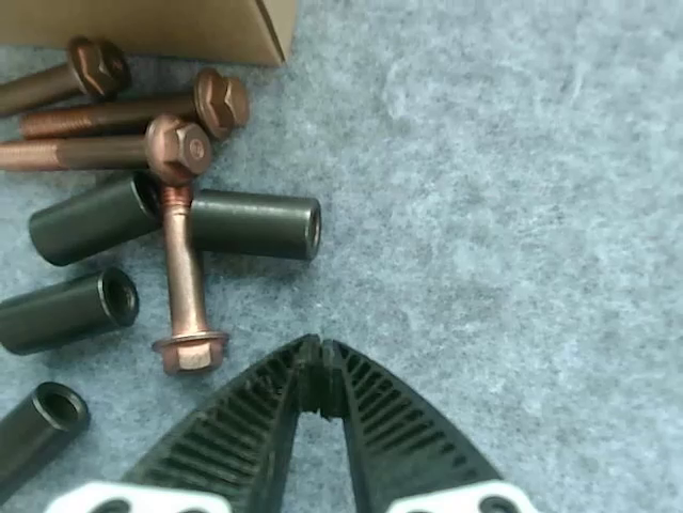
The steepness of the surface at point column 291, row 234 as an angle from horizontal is 17 deg.
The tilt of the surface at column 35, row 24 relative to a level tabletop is 88 deg.
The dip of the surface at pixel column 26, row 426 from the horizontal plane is 5 deg.
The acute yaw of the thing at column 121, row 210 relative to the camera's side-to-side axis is 20 deg.
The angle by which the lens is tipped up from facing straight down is 11 deg.
